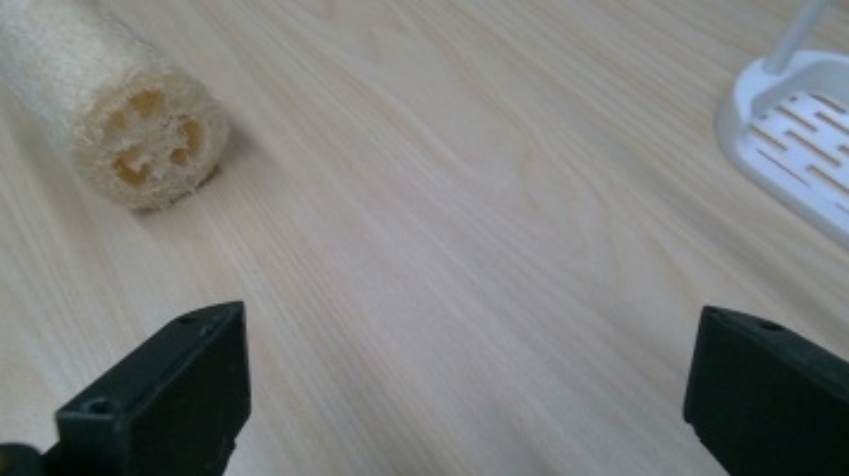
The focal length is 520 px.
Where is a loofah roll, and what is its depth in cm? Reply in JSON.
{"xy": [132, 120], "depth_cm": 15.6}
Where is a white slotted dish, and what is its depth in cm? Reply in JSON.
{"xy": [819, 123], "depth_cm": 19.8}
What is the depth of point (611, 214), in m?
0.18
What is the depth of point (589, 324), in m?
0.16
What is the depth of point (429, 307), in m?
0.16
